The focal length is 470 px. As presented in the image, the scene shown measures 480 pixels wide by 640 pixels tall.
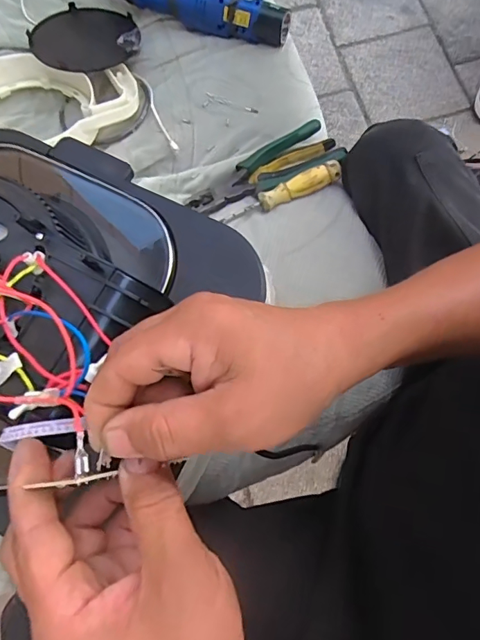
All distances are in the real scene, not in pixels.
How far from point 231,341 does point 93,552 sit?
151mm

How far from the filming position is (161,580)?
230 millimetres

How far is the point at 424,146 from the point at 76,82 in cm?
46.5

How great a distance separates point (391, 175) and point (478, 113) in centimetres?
70.7

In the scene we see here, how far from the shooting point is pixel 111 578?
0.27m

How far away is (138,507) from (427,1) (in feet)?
4.10

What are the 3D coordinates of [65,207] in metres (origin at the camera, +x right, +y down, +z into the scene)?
(-0.147, -0.098, 0.406)

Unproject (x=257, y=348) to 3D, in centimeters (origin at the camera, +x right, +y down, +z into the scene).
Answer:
(1.0, 1.3, 23.3)

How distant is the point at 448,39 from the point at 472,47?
5.8cm

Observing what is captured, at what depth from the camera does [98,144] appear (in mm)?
625

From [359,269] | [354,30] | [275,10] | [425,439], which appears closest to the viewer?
[425,439]

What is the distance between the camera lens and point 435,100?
983mm

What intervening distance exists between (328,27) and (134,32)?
1.950 feet

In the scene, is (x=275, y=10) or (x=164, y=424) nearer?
(x=164, y=424)

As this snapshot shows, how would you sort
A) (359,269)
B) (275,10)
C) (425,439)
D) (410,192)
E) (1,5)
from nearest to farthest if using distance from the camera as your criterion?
(425,439) → (410,192) → (359,269) → (275,10) → (1,5)

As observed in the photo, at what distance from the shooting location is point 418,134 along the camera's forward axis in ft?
1.55

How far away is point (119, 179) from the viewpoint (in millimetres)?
409

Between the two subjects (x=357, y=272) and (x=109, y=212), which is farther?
(x=357, y=272)

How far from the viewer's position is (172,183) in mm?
587

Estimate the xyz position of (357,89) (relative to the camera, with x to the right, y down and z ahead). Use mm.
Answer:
(270, -528, 997)

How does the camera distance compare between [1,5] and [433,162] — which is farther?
[1,5]

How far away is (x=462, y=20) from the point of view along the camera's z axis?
1.01 metres

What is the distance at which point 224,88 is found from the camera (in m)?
0.59
